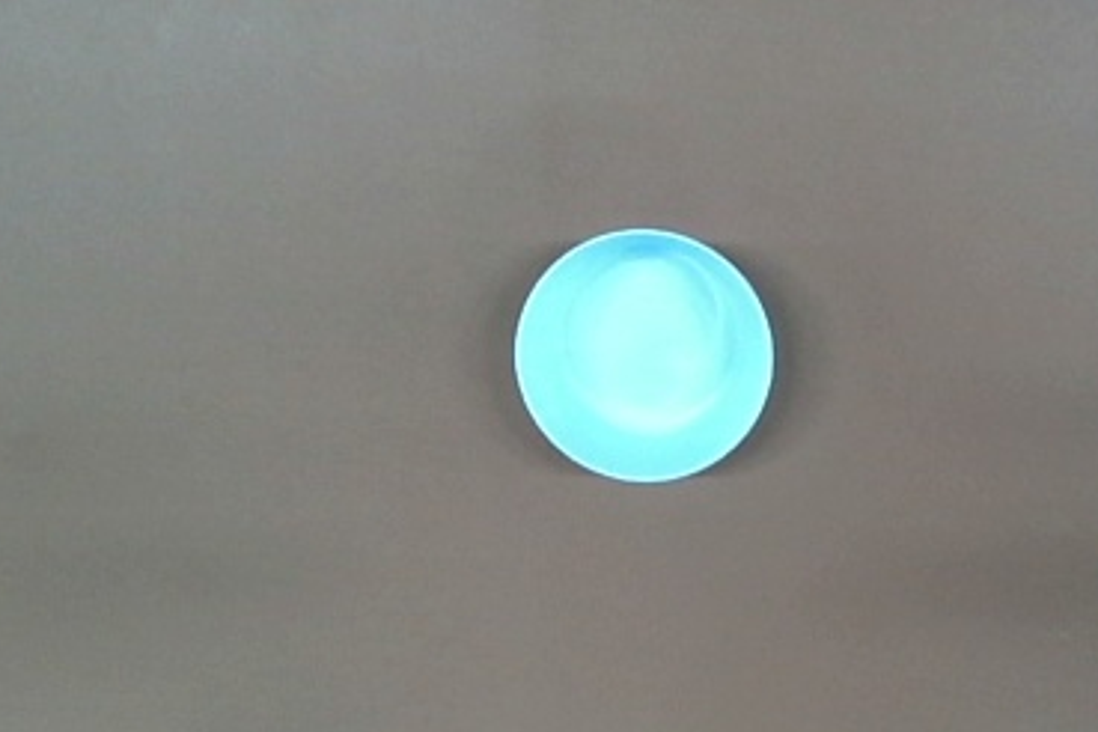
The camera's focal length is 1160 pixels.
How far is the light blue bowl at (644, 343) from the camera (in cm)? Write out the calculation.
Actual span ~ 12.2 cm
Edges: (516, 355), (772, 355)
Span in the image = 772 - 516 = 256 px
Depth = focal length * actual span / span in the image = 1160 * 12.2 / 256 = 55.3 cm
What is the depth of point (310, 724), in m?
0.635
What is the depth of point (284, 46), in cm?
54.5
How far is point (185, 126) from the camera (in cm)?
55.4
